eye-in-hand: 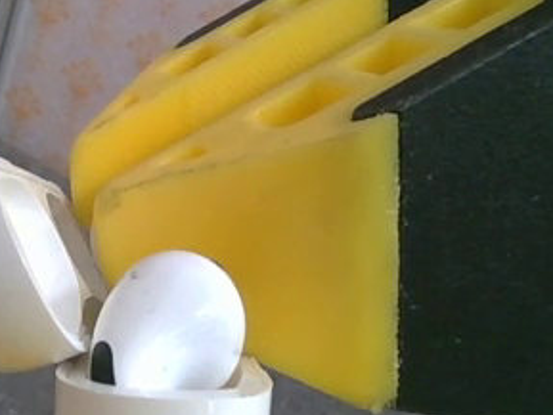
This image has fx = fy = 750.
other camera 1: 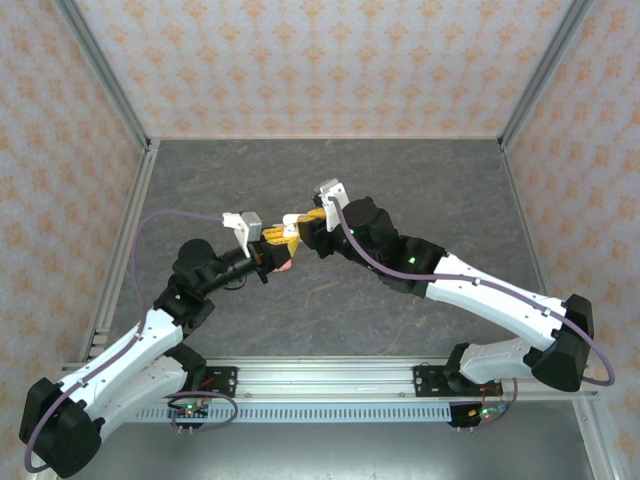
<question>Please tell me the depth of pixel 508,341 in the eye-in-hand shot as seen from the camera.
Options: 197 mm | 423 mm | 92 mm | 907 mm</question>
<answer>92 mm</answer>
